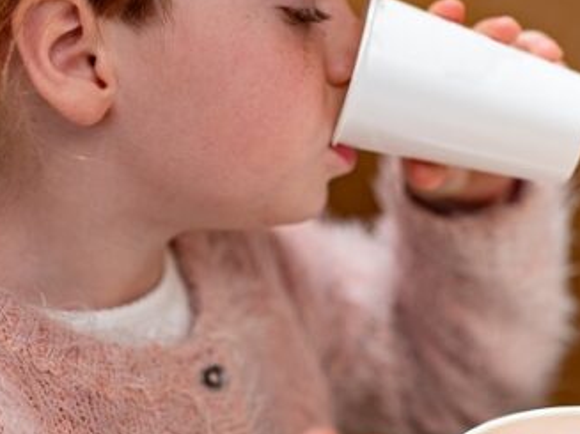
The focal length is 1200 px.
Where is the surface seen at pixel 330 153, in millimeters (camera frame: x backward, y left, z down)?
(-815, -28, -43)

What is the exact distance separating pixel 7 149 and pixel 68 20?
0.11 m

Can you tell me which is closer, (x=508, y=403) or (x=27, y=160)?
(x=27, y=160)

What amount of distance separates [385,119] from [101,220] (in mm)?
208

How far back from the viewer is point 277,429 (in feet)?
3.07

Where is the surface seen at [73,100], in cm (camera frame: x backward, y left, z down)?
(-75, 13, -7)

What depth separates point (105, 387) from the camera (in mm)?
785

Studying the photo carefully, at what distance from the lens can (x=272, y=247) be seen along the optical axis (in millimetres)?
1031

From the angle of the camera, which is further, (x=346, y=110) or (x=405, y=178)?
(x=405, y=178)

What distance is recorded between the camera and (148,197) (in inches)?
31.9

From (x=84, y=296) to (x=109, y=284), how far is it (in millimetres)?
21

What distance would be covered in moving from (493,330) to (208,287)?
0.28 meters

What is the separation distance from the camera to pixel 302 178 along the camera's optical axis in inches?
31.6

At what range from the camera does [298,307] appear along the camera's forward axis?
41.2 inches

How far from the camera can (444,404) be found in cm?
108

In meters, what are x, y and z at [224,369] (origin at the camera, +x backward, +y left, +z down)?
(-0.87, 0.05, 0.11)

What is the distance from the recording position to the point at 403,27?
726 mm

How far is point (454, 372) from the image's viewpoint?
1070 millimetres

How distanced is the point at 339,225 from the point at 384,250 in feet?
0.20

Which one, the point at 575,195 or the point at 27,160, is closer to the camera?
the point at 27,160

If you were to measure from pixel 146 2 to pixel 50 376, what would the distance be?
0.79 feet
